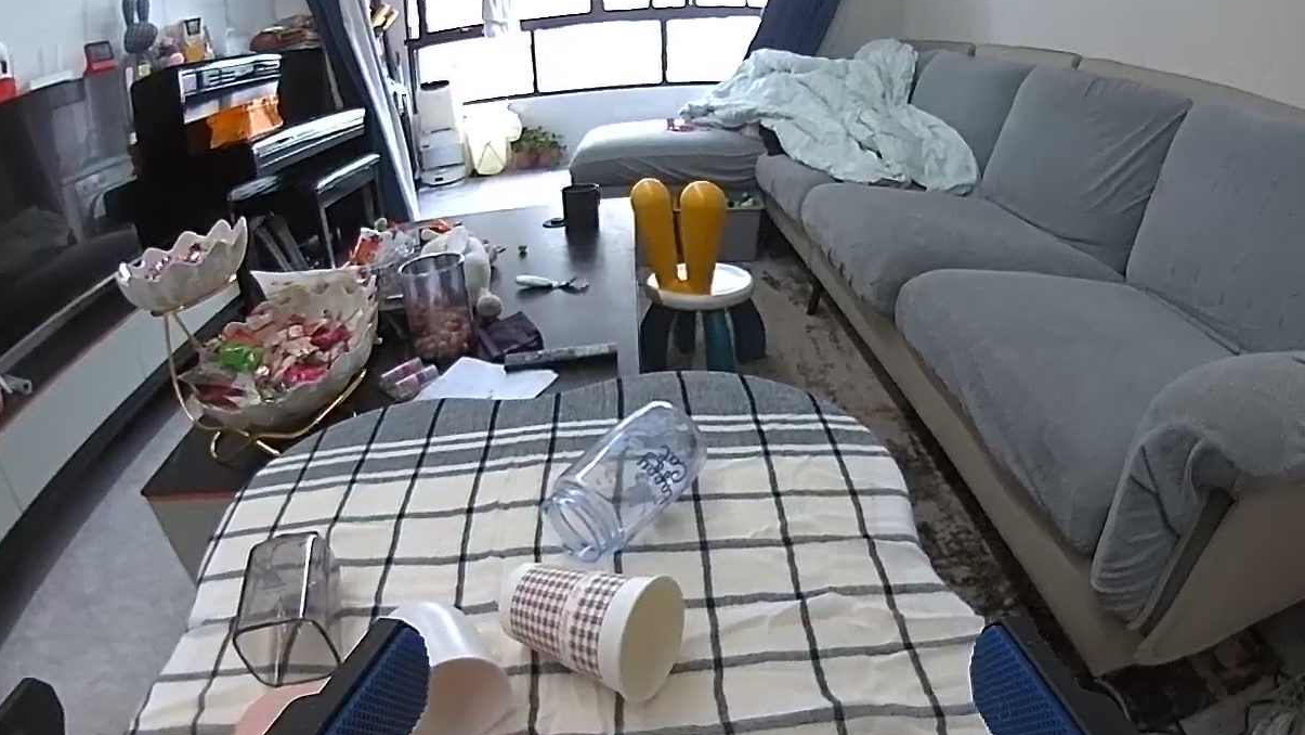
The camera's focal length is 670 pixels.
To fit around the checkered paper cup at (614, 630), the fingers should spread 5.5 cm.
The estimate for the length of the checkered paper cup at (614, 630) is 10.3 cm.
